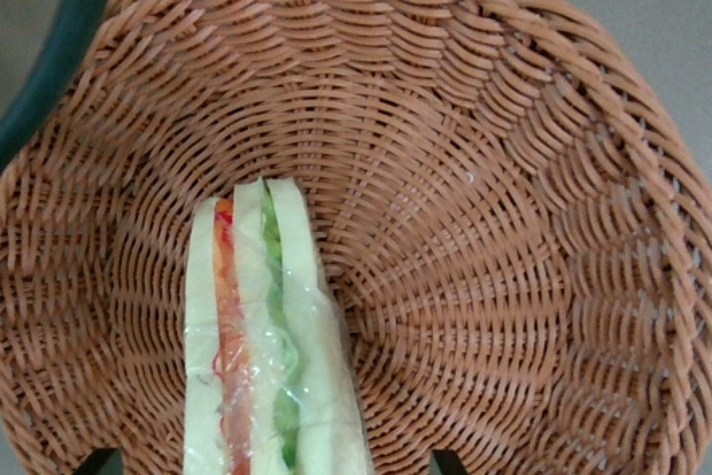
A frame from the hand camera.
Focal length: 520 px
Which is horizontally closer to the image's right edge, the basket weave @ <516, 256> or the sandwich @ <268, 416>?
the basket weave
In a swap of the basket weave @ <516, 256> and the sandwich @ <268, 416>, is the sandwich @ <268, 416>'s trip across the image toward the left or right?
right
If a printer prints this photo starting from its bottom edge, which of the sandwich @ <268, 416> or the basket weave @ <516, 256> gets printed first?
the sandwich
